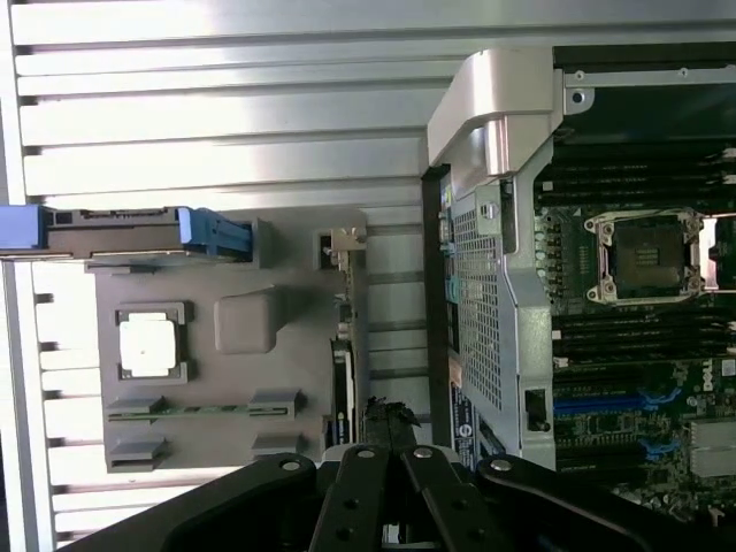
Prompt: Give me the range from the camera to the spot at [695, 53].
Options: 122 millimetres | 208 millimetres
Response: 208 millimetres

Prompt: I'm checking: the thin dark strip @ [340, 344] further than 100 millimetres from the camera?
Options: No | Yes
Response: Yes

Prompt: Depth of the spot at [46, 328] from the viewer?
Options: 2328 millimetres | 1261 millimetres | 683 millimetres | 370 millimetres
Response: 370 millimetres

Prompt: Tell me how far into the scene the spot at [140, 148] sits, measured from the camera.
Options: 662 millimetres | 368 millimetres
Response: 368 millimetres

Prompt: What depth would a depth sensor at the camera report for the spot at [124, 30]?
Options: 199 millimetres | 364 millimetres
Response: 364 millimetres

